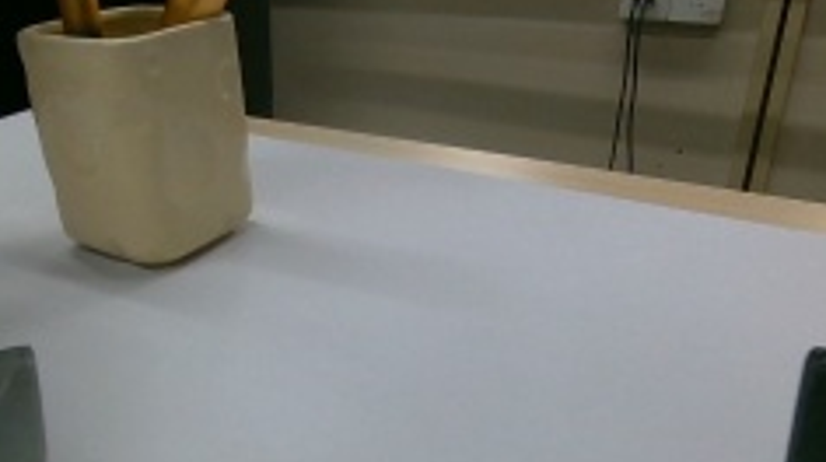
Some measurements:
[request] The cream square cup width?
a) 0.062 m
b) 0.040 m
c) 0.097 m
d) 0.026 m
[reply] c
